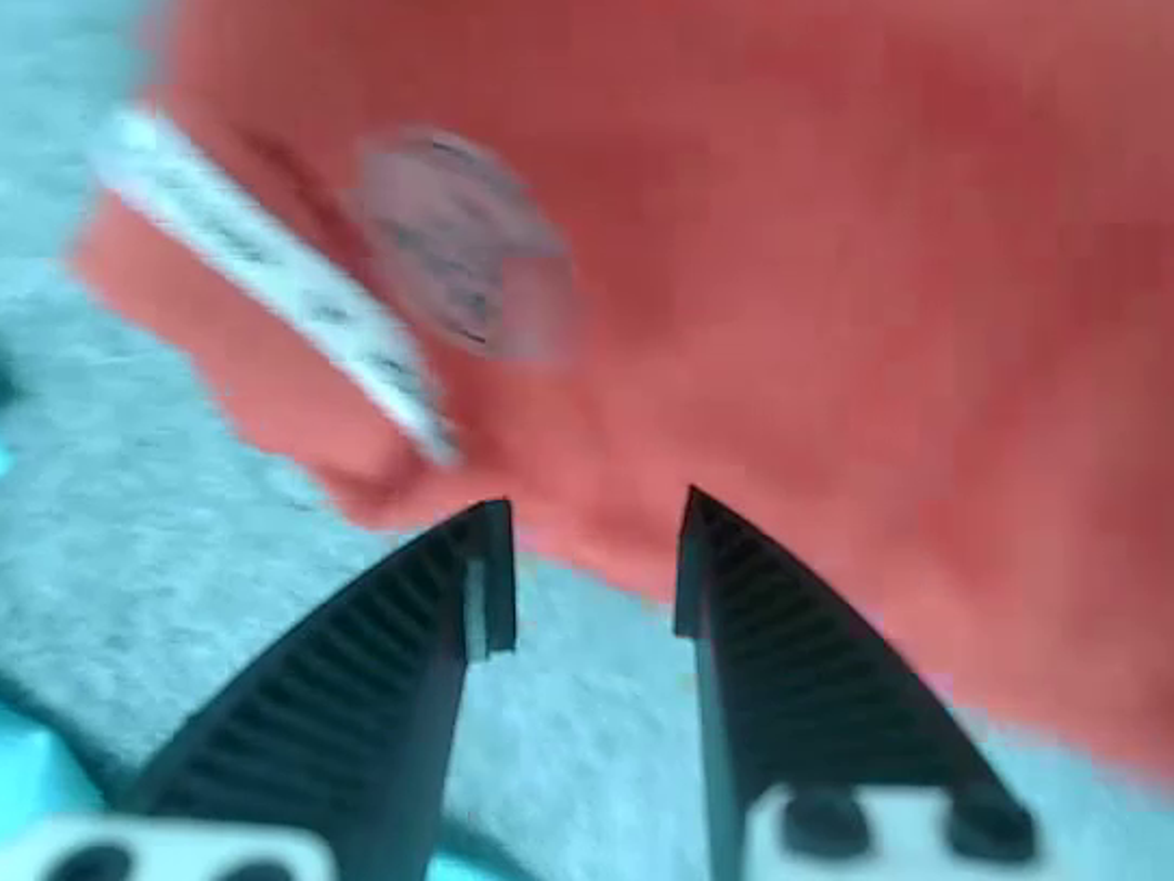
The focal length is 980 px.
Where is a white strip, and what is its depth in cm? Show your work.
Position in the image: (280, 286)
Opposite edges: (107, 128), (439, 413)
Span in the image = √((439 - 107)² + (413 - 128)²) = 438 px
True span ≈ 7.6 cm
Distance from the camera = focal length · true span / span in the image = 980 · 7.6 / 438 = 17.0 cm
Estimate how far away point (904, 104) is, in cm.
15.3
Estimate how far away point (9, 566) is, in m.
0.203
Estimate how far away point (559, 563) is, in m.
0.186
